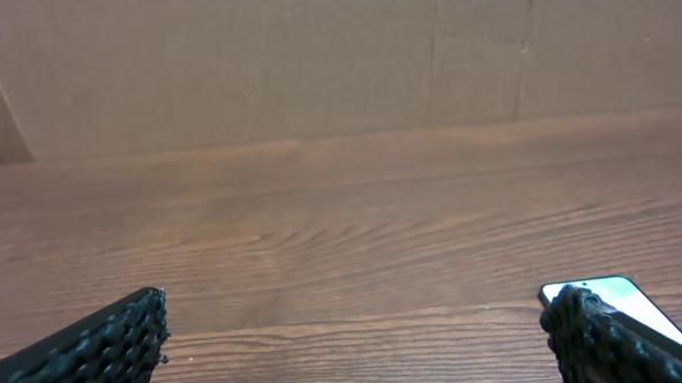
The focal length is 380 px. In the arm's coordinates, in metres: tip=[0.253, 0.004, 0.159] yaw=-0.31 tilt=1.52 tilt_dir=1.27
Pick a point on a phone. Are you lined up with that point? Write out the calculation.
Phone: at (617, 291)
Going straight down, the gripper lands: below the picture
Offset right in the picture ≈ 0.206 m
Offset up in the picture ≈ 0.146 m
Picture right, in the arm's axes = (cos(yaw), sin(yaw)) = (cos(-0.31), sin(-0.31)) = (0.952, -0.305)
Picture up, in the arm's axes = (-sin(yaw), cos(yaw)) = (0.305, 0.952)
Move = offset right × picture right + offset up × picture up = 0.206 × (0.952, -0.305) + 0.146 × (0.305, 0.952) = (0.241, 0.076) m
Goal = tip + move = (0.253, 0.004) + (0.241, 0.076) = (0.494, 0.080) m
Length of the move = √(0.241² + 0.076²) = 0.253 m
Lined up (within 0.02 m)? 0.253 ≥ 0.02, so no
